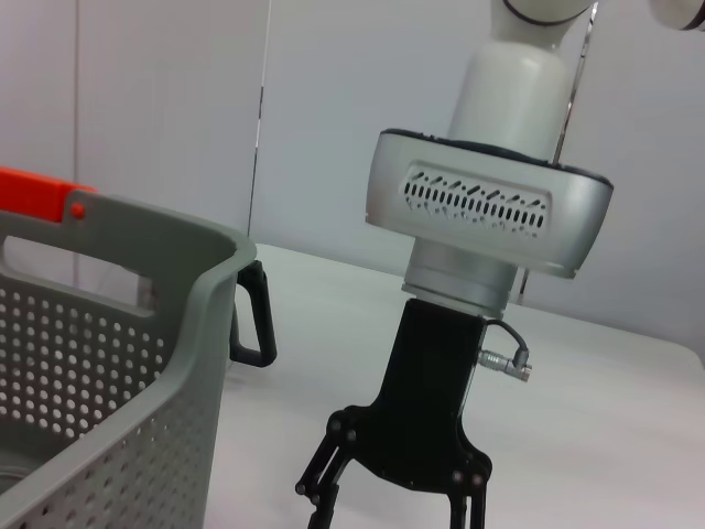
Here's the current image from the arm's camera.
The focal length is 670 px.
depth from camera for the spot at column 104, row 19
A rough figure will do. 23 inches.
Estimate the camera's range to the spot at column 680, row 351. A rough figure will do. 32 inches.
Of the spot at column 57, row 149 and the spot at column 321, row 304, which has the smaller depth? The spot at column 57, row 149.
Let me know the depth of the spot at column 670, row 313. A rough figure will do. 33 inches.
depth of the spot at column 328, row 157
A rough figure will do. 36 inches.
From the camera, how far is the spot at column 328, row 305? A rough figure will do. 30 inches.
Give me the direct distance from the spot at column 321, row 304 to the spot at column 670, row 313. A rough figure will do. 17 inches.
What's the spatial distance between the spot at column 328, row 305 and the spot at column 680, row 351? A rough figure will do. 17 inches.
